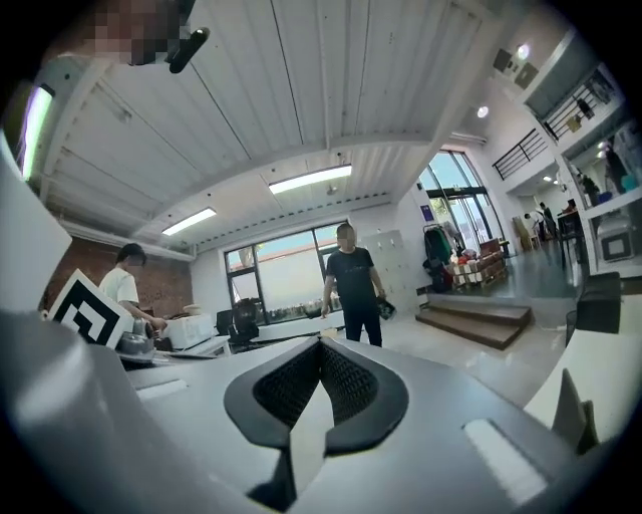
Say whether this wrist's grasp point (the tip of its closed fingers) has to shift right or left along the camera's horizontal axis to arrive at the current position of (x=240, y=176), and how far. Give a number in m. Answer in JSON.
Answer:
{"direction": "left", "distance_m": 1.063}

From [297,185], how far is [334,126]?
2.975 ft

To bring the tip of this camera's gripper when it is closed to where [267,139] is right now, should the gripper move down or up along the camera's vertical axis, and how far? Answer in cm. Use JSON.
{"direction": "up", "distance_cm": 152.3}

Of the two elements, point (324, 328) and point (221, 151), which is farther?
point (324, 328)

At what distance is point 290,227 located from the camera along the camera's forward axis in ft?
11.759

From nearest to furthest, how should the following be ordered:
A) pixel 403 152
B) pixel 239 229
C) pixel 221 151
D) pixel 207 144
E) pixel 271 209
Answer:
pixel 207 144, pixel 221 151, pixel 403 152, pixel 271 209, pixel 239 229

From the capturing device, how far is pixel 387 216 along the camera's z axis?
3.476 m

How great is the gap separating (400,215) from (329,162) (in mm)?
2316

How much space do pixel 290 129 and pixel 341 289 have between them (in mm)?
1919

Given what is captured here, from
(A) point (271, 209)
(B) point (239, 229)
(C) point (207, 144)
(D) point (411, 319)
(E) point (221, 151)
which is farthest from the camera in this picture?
(B) point (239, 229)

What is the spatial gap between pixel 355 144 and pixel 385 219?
7.202ft

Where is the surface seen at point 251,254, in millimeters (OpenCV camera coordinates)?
(-1853, -159, 3806)

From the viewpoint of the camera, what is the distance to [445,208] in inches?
144.76

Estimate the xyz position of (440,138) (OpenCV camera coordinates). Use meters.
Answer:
(1.714, -1.757, 1.475)

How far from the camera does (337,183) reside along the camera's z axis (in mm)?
2719

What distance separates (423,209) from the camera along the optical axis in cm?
344.4

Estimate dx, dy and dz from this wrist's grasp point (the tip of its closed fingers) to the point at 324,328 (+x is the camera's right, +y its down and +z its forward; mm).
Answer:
(70, 1294, 2737)

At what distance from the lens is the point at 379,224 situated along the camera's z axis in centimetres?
345.8

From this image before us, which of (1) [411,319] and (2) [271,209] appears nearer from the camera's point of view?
(1) [411,319]

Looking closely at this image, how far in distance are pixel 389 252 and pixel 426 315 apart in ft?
4.553

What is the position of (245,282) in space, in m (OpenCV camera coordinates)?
(-1.982, 0.577, 3.696)

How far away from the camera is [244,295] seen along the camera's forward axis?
3640 millimetres

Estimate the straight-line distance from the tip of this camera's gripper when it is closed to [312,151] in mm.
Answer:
2121

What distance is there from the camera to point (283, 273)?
369.0 centimetres

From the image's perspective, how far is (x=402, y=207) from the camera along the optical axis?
348.9 cm

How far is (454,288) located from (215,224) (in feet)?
17.344

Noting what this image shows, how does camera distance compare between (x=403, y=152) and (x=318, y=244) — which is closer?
(x=403, y=152)
